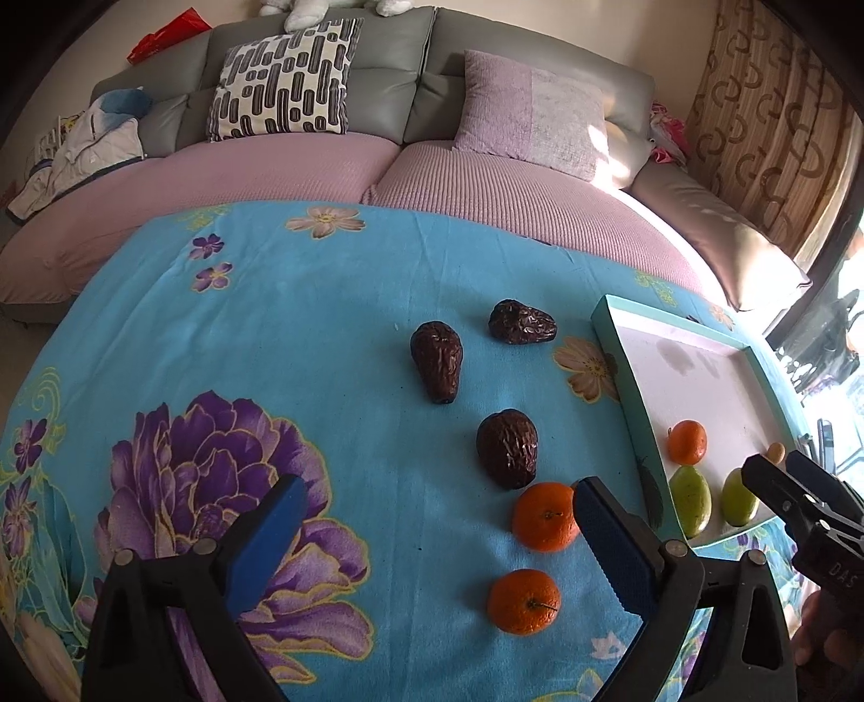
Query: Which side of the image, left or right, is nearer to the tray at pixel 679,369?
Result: Right.
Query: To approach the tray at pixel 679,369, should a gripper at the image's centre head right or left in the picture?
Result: Right.
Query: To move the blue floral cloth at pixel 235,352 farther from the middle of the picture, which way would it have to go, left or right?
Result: Left.
